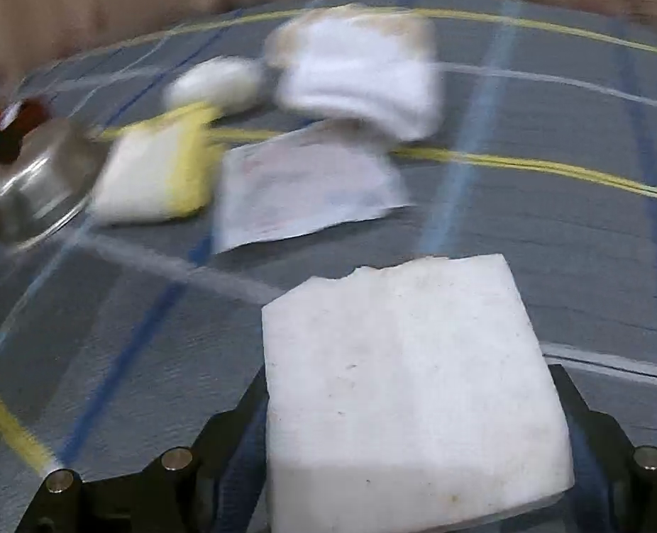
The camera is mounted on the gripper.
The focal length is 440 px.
Prompt: Checking: how far is the point at (233, 433) from my camera right now?
Response: 8.7 cm

Prompt: Checking: how far is the point at (578, 143) from the point at (241, 149)?
Response: 19.1 cm

Prompt: Depth to the point at (578, 143), please.
Response: 20.9 cm

Prompt: Report the point-to-point distance between the point at (351, 155) and the point at (111, 192).
Response: 13.7 cm

Prompt: At what distance from the camera does the point at (306, 266) appear?
Response: 18.5 cm

